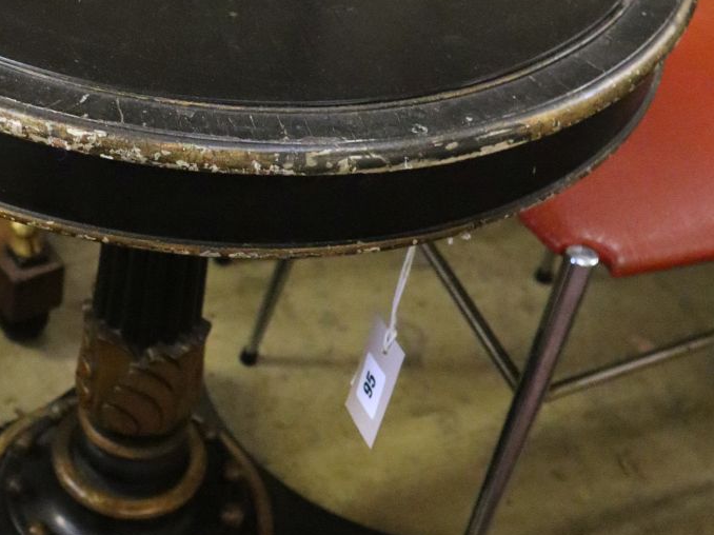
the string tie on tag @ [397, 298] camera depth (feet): 4
